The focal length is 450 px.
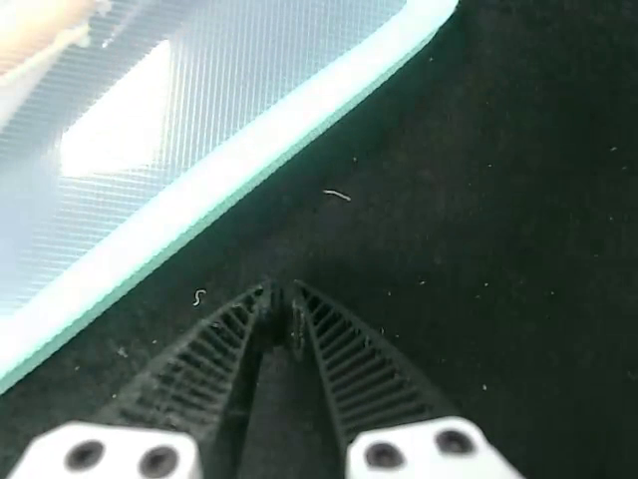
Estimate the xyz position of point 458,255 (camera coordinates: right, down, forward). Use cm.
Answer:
(4.5, 0.7, 14.2)

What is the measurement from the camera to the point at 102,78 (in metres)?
0.143

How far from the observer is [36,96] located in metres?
0.141

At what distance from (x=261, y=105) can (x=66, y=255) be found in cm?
7.5

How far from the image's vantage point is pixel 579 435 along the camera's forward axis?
5.41 inches

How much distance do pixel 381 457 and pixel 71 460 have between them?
50 millimetres

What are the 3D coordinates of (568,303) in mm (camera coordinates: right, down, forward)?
(79, 22, 141)

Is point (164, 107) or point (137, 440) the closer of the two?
point (137, 440)

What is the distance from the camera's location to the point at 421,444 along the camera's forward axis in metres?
0.075

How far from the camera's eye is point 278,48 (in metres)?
0.146

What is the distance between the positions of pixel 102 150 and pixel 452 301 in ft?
0.387

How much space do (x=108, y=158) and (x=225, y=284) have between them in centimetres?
5.4

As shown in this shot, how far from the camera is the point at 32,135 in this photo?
0.462 ft

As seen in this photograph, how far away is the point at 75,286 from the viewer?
0.125m

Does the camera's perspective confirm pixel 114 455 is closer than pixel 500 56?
Yes

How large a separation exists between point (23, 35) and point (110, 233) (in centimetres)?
6.8

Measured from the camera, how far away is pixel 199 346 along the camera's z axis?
102 millimetres

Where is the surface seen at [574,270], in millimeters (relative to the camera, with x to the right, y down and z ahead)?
(81, 12, 142)

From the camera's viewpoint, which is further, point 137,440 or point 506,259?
point 506,259

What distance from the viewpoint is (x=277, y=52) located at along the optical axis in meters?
0.146

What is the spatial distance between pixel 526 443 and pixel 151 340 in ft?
0.384
